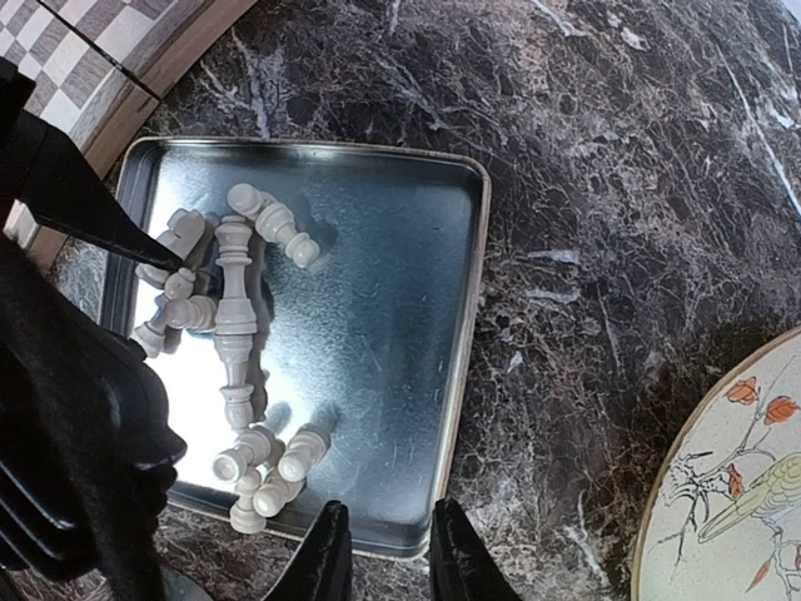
<question>how to center the jaws on the painted plate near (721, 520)? left or right, up or down, how much
Give it in cm.</question>
<answer>right: 16.5, down: 7.5</answer>
<question>Is the metal tray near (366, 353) positioned to the left or right of the gripper in this frame?</question>
<answer>left</answer>
<question>How far does the arm still need to advance before the fingertips are even with the metal tray (cm)? Just the number.</question>
<answer>8.6</answer>
<question>Depth reading at the painted plate (cm)? Just the number.</question>
<answer>14.9</answer>
